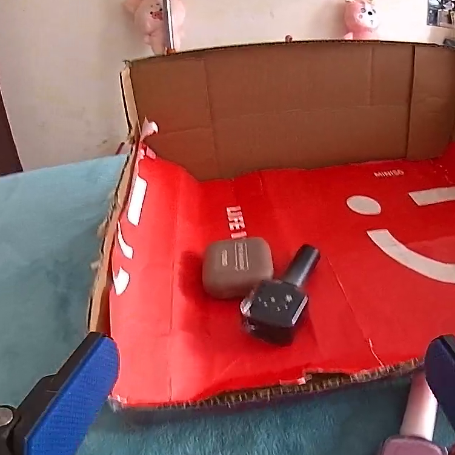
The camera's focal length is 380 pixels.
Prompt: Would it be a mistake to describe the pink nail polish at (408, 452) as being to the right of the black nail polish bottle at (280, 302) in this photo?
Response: no

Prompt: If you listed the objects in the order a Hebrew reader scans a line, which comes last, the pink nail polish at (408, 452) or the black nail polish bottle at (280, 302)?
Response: the black nail polish bottle

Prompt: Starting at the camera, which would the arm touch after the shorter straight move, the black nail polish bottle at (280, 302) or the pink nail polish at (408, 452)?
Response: the pink nail polish

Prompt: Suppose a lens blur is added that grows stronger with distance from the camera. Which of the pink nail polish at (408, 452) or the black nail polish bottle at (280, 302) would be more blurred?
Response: the black nail polish bottle

